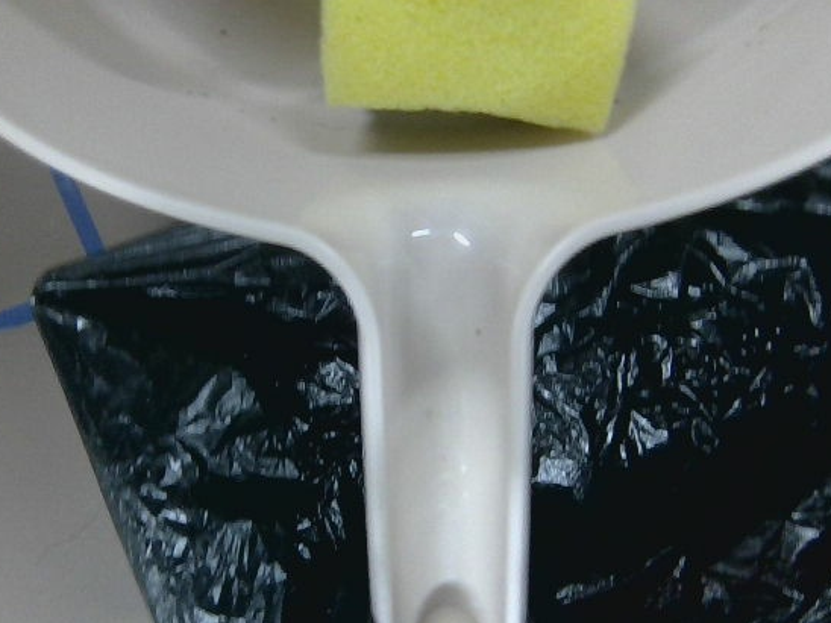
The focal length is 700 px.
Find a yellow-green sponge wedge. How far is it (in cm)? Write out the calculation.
Location: (533, 59)
Edge pixels: (323, 65), (622, 65)
Apparent size = 622 - 323 = 299 px
Real size ≈ 6.8 cm
Depth = focal length · real size / apparent size = 700 · 6.8 / 299 = 15.9 cm
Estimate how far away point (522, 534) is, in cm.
15.3
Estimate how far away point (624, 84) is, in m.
0.17
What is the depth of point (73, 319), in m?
0.24
